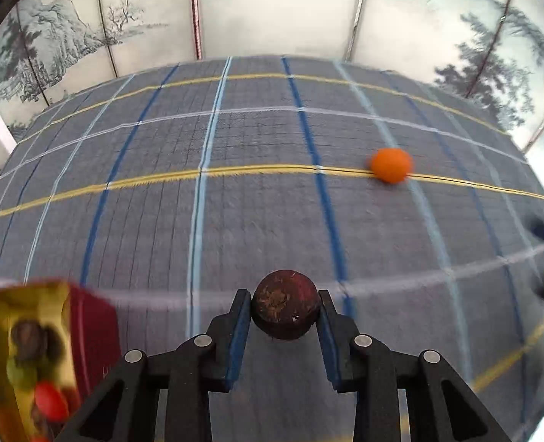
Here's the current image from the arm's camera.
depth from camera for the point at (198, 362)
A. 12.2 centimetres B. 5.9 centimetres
B. 5.9 centimetres
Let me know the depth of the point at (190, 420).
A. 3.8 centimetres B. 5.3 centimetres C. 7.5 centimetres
A. 3.8 centimetres
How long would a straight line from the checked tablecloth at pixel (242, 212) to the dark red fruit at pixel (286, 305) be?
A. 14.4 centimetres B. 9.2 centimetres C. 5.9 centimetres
B. 9.2 centimetres
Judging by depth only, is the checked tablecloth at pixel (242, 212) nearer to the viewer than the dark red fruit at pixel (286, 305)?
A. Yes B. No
B. No
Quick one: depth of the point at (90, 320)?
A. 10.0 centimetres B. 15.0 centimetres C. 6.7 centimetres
A. 10.0 centimetres
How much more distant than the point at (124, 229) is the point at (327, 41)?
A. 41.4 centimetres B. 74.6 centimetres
A. 41.4 centimetres
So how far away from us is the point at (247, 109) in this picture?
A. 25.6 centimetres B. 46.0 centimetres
A. 25.6 centimetres
